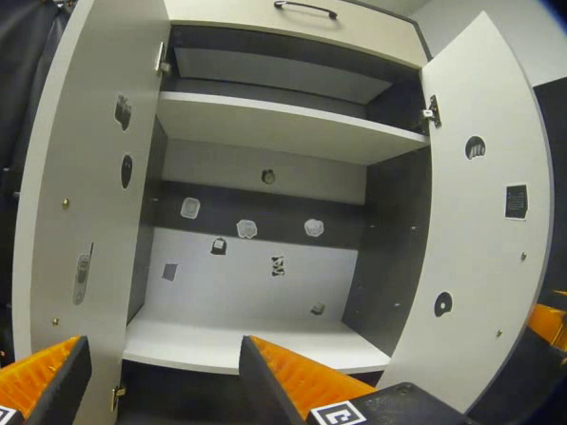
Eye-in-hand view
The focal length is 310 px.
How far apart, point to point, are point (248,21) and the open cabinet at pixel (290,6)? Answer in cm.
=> 9.5 centimeters
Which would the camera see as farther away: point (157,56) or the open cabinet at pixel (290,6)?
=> the open cabinet at pixel (290,6)
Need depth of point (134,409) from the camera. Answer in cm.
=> 38.8 centimeters
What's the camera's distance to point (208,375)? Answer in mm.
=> 571 millimeters
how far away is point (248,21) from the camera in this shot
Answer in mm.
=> 404 millimeters
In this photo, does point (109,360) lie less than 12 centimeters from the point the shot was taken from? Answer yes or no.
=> no
